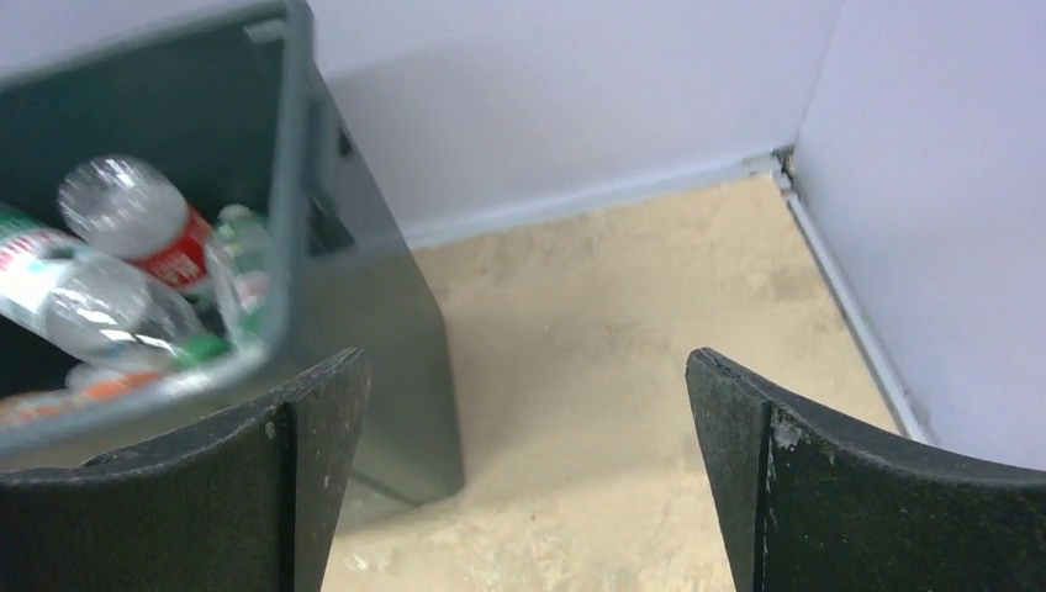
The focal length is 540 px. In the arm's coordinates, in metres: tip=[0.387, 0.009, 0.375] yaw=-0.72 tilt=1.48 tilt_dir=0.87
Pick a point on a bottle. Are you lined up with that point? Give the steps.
Bottle: pixel (78, 296)
Going straight down, the gripper lands at: (617, 553)
Offset right in the picture ≈ -0.287 m
Offset up in the picture ≈ 0.107 m
Picture right, in the arm's axes = (cos(yaw), sin(yaw)) = (cos(-0.72), sin(-0.72)) = (0.752, -0.659)
Picture up, in the arm's axes = (-sin(yaw), cos(yaw)) = (0.659, 0.752)
Move = offset right * picture right + offset up * picture up = -0.287 * (0.752, -0.659) + 0.107 * (0.659, 0.752) = (-0.145, 0.270) m
Goal = tip + move = (0.387, 0.009) + (-0.145, 0.270) = (0.242, 0.279) m
Length of the move = sqrt((-0.145)^2 + 0.270^2) = 0.306 m
Lined up (within 0.02 m)? 0.306 >= 0.02, so no
